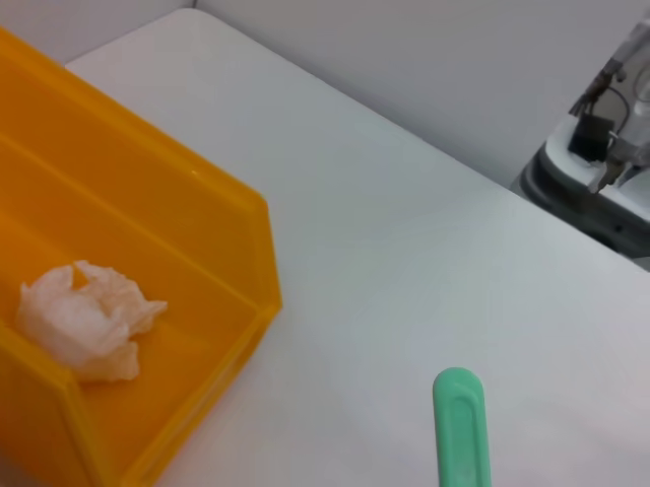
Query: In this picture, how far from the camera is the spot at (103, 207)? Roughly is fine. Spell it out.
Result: thirty-five centimetres
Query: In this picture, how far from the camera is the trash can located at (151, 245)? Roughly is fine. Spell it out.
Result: thirty-five centimetres
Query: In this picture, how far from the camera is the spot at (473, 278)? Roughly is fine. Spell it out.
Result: fifty-four centimetres
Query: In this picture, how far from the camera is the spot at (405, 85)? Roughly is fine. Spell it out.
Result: sixty-six centimetres
